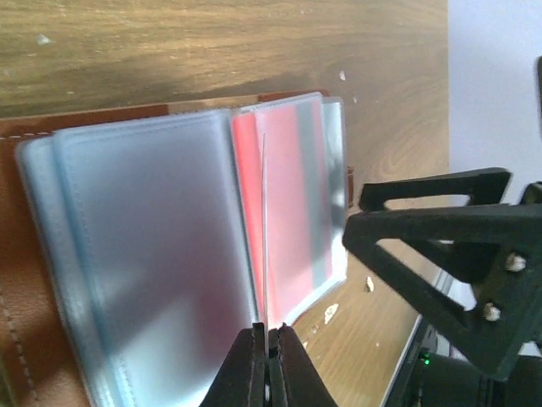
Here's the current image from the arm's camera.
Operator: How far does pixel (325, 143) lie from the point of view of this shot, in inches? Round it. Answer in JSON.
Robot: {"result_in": 7}
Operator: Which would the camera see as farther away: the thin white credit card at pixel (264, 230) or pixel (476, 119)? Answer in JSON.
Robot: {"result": "pixel (476, 119)"}
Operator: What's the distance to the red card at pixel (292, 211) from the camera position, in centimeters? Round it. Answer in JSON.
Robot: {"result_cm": 16}
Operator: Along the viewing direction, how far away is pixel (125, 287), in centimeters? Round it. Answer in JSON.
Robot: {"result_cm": 10}
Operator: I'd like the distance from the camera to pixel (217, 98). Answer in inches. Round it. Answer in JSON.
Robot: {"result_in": 5}
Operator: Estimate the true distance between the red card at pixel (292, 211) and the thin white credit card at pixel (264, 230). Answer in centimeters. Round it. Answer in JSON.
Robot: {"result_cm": 2}
